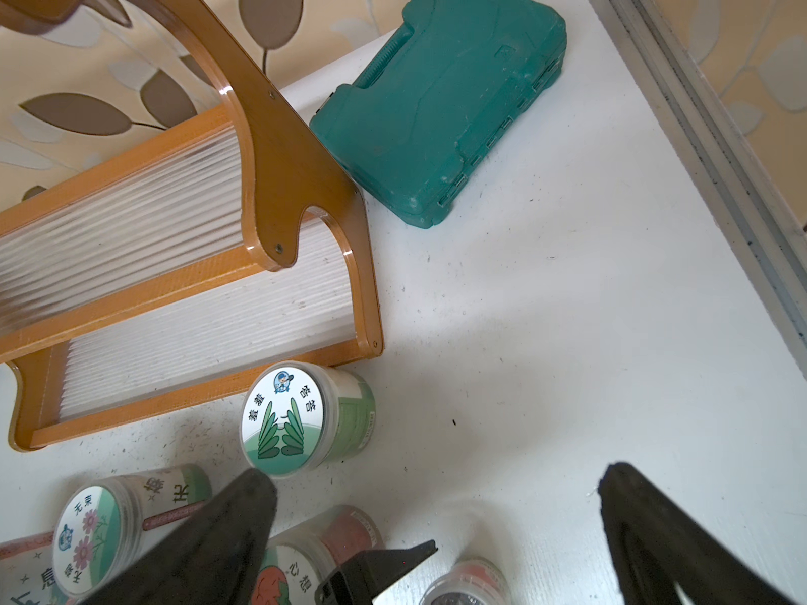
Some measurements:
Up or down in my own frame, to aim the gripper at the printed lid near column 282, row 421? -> down
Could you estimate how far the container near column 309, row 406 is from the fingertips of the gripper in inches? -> about 8 inches
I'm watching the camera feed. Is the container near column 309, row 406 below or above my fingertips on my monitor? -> above
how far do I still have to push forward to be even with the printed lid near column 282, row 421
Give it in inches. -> about 5 inches
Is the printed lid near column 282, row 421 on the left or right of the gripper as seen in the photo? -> left
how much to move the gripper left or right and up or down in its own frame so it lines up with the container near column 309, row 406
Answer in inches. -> left by 4 inches / down by 4 inches
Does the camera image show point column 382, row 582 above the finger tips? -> no
